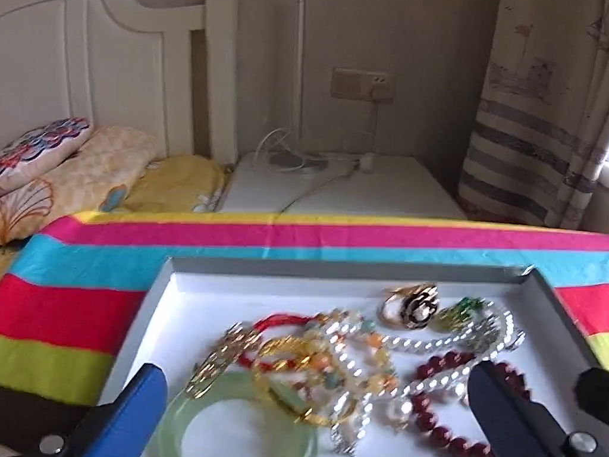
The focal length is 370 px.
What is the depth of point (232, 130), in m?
0.928
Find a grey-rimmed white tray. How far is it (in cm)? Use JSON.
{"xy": [153, 301], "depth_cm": 22.0}
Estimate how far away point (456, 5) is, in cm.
77.5
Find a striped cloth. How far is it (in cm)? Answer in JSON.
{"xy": [93, 289], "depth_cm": 26.3}
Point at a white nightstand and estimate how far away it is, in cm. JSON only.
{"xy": [378, 187], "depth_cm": 81.7}
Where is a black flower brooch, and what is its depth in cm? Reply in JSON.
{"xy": [417, 310], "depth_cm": 23.6}
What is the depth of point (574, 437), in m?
0.063
